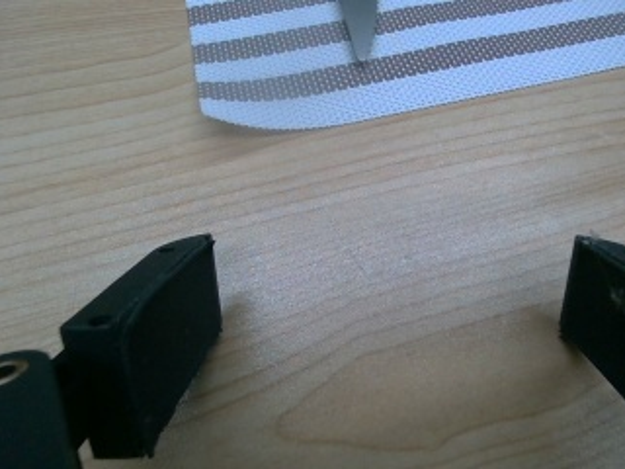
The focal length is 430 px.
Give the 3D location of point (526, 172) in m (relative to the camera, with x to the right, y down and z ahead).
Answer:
(0.062, -0.018, 0.118)

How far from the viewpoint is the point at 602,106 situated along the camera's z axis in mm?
127

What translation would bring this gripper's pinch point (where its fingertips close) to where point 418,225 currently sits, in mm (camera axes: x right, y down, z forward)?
(9, -10, 0)

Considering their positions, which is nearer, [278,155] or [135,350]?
[135,350]

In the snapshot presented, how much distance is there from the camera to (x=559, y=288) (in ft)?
0.331

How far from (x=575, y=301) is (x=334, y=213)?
0.061 meters

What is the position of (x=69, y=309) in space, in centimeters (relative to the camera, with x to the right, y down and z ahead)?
(-5.9, 1.9, 10.9)

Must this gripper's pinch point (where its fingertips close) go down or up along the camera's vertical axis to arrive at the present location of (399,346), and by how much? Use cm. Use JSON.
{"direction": "down", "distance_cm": 1.9}

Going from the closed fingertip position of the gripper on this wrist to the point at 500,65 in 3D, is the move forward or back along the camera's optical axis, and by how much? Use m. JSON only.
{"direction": "forward", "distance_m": 0.026}

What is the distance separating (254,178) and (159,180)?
0.027 meters

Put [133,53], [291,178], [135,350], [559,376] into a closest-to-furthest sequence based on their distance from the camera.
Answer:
[135,350] → [559,376] → [291,178] → [133,53]

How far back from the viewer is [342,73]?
0.140 m

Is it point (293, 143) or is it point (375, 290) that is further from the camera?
point (293, 143)

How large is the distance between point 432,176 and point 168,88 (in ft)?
0.295

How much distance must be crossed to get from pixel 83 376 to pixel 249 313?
0.144ft

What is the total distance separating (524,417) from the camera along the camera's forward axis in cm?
8.8

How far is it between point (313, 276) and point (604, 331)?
0.210 ft

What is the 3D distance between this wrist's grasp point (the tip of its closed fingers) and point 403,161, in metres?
0.032

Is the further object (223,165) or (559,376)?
(223,165)

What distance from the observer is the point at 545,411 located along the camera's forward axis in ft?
0.290

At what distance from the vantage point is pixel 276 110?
0.133 meters

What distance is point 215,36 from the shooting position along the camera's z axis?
0.153m

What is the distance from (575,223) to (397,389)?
0.066 meters

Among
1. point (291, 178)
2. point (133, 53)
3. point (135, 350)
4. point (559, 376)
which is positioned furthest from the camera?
point (133, 53)

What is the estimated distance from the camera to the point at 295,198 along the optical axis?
11.9 centimetres

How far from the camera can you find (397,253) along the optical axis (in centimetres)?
10.9

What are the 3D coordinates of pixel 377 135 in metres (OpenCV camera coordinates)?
(0.020, -0.030, 0.127)
